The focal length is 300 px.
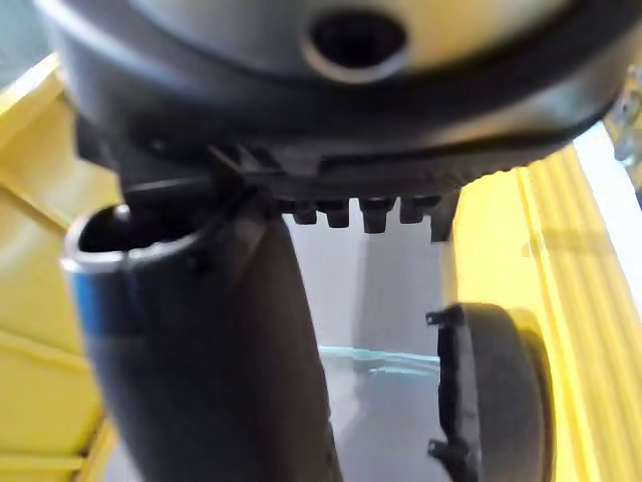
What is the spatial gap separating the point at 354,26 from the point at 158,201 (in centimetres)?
4.7

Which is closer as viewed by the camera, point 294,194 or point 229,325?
point 229,325

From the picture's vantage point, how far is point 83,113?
2.19 inches

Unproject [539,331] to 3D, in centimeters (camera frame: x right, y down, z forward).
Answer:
(6.1, 2.4, 8.6)

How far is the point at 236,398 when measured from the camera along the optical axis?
0.056m

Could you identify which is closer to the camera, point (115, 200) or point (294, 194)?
point (294, 194)

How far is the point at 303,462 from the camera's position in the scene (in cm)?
7.3

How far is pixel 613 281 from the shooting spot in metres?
0.079

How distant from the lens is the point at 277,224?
0.062m

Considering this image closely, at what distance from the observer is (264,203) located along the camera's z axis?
62mm

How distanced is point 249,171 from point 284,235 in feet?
0.050

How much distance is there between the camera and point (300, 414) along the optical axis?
0.070 meters

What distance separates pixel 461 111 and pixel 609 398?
0.232ft

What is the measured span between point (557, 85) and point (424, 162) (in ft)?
0.082

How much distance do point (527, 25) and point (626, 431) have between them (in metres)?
0.084

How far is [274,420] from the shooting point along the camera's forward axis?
0.064 m

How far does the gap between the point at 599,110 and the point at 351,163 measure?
52 mm

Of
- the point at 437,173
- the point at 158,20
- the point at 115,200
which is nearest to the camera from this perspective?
the point at 158,20

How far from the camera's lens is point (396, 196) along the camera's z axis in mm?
78

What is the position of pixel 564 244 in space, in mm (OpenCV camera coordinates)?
(70, -1, 88)

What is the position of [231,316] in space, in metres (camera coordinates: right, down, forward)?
(-0.015, 0.011, 0.049)

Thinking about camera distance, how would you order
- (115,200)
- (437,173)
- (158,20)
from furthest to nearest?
(115,200), (437,173), (158,20)
